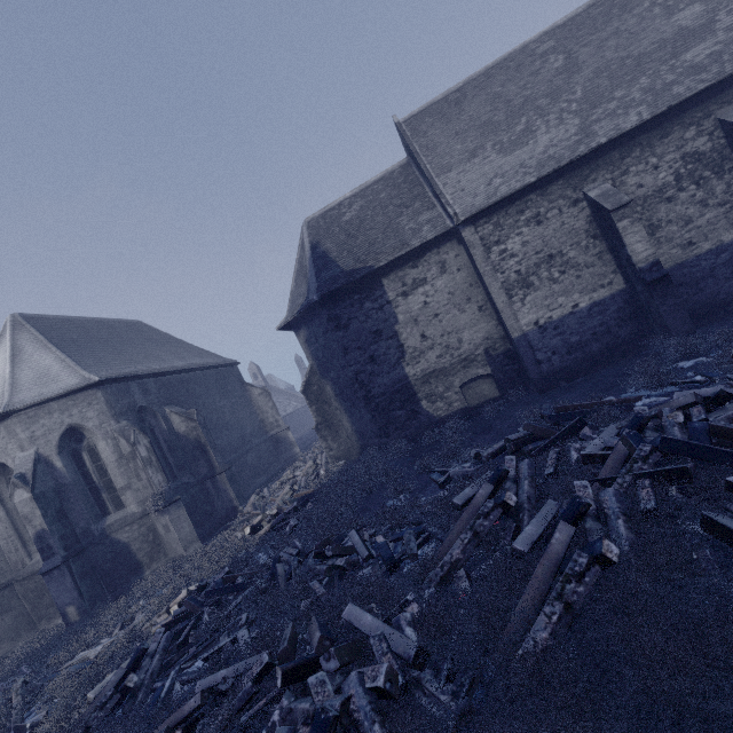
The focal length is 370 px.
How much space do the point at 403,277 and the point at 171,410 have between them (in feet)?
39.0

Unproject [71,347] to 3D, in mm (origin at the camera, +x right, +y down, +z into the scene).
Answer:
(-12548, -804, 15594)

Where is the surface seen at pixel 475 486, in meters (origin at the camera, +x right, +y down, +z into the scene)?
(2.24, 2.45, 7.51)

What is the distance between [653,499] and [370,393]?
11067 mm

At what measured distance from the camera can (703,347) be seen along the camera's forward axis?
10055mm

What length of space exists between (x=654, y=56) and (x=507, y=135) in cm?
522

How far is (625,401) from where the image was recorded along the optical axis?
29.0 feet

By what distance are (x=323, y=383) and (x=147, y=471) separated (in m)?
7.87

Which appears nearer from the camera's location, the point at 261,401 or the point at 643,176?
the point at 643,176

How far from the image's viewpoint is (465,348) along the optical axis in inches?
569

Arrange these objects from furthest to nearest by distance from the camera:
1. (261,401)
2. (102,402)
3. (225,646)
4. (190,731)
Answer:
(261,401) > (102,402) > (225,646) > (190,731)

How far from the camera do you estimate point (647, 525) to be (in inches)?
179

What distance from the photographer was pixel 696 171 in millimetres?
11898

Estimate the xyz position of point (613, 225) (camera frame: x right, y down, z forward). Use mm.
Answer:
(7934, -4547, 11781)

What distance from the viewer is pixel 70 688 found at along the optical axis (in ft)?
24.2

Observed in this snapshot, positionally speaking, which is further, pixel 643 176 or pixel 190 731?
pixel 643 176

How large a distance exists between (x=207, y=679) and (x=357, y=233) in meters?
15.0

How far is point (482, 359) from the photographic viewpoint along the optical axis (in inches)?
567

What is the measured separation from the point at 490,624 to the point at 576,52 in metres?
19.6

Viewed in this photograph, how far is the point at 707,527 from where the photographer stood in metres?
4.20

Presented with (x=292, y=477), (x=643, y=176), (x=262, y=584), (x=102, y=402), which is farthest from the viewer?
(x=292, y=477)

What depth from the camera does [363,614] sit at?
5.12 meters

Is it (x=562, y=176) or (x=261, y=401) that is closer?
(x=562, y=176)
